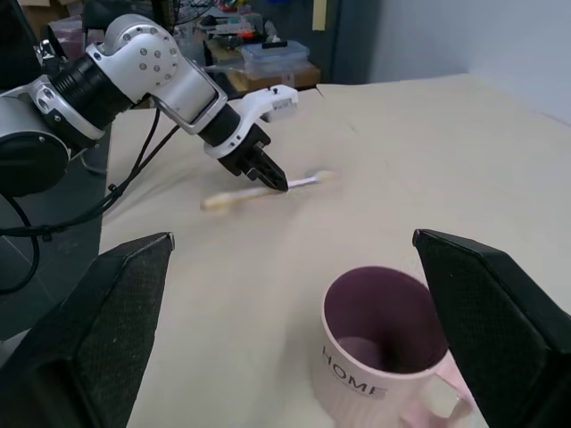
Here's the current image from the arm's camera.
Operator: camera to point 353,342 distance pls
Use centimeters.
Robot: The z-distance from the camera to point 353,342 is 27 centimeters.
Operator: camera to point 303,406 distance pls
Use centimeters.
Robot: The z-distance from the camera to point 303,406 is 26 centimeters.
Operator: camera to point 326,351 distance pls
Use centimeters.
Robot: The z-distance from the camera to point 326,351 is 21 centimeters.
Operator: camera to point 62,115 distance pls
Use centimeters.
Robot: The z-distance from the camera to point 62,115 is 30 centimeters.
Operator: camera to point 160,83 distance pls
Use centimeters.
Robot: The z-distance from the camera to point 160,83 is 32 centimeters.
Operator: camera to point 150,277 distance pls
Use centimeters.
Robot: The z-distance from the camera to point 150,277 is 9 centimeters.
